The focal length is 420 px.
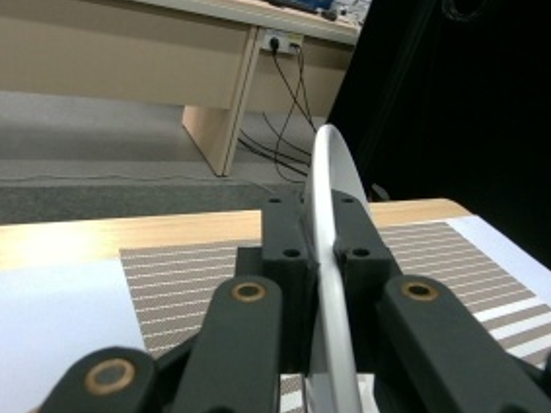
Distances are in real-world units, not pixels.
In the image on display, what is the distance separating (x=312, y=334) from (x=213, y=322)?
0.091 ft

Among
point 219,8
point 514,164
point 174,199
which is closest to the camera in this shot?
point 514,164

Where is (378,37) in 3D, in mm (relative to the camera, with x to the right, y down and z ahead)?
(366, -598, 1483)

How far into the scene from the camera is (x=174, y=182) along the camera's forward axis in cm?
178.2

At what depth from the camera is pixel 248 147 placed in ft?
7.435

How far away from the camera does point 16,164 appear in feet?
5.235

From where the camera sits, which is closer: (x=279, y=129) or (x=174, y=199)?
(x=174, y=199)

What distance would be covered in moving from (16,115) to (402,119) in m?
1.709

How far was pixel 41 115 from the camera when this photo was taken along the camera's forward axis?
77.69 inches

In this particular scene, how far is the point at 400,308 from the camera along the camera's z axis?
6.8 centimetres

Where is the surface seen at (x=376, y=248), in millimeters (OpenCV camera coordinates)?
(20, 8, 85)

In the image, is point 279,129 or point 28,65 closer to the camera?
point 28,65

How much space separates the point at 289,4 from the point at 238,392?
76.57 inches

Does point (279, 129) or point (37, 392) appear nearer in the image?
point (37, 392)

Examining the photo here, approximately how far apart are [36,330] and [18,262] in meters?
0.084

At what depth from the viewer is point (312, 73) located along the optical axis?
179.5 cm

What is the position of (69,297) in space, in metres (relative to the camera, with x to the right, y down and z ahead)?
(-0.160, 0.070, 0.326)

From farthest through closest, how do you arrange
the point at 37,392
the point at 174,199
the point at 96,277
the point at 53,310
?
1. the point at 174,199
2. the point at 96,277
3. the point at 53,310
4. the point at 37,392

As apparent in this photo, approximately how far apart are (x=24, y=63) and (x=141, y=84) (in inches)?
14.80

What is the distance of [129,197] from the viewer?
160.7 cm

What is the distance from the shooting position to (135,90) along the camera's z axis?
1.549 metres

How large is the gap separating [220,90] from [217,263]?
1402 mm

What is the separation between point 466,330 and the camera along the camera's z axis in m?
0.063
